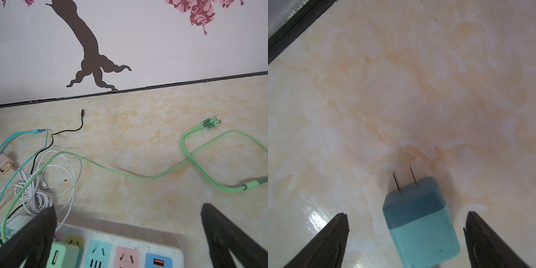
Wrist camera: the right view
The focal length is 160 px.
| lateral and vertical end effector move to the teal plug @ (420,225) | Right: 1.2 cm; down: 1.2 cm. |
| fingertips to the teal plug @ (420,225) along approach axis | 0.7 cm. |
